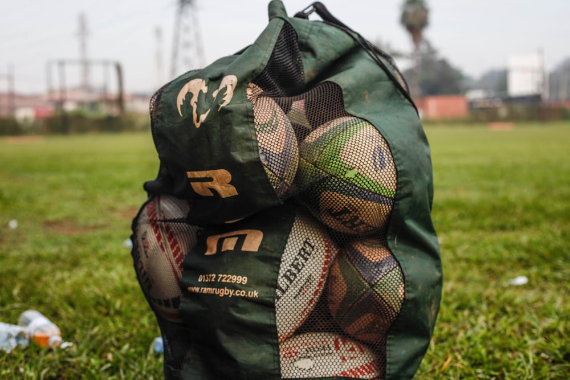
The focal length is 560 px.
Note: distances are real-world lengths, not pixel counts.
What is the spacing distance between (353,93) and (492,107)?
158 ft

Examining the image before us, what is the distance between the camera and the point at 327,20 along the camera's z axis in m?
2.34

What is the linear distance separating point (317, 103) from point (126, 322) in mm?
1694

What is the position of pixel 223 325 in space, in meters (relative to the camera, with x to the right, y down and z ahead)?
(-0.20, 0.44, 1.83)

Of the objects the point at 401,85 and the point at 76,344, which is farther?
the point at 76,344

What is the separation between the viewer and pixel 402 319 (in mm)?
1983

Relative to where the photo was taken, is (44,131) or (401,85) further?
(44,131)

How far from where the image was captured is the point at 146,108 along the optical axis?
61.7 m

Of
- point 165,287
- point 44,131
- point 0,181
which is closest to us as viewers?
point 165,287

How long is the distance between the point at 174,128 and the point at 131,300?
1.77 metres

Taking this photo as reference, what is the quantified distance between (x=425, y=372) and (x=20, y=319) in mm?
2088

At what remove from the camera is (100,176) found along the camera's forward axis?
31.8 ft

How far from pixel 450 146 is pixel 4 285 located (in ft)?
50.4

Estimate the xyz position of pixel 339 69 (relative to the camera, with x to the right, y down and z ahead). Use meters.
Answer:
(0.22, -0.48, 2.22)

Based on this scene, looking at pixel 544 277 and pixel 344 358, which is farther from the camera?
pixel 544 277

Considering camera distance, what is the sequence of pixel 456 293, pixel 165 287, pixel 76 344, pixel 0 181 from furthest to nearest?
pixel 0 181 → pixel 456 293 → pixel 76 344 → pixel 165 287

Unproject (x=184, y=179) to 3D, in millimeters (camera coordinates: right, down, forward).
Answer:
(-344, -37, 1907)

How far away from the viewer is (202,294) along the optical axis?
1.88 m

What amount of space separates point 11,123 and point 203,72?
37726 mm

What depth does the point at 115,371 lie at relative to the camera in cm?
249

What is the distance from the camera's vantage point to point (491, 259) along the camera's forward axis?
13.4 ft

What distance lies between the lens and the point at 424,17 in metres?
60.0

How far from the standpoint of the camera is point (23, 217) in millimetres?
6000
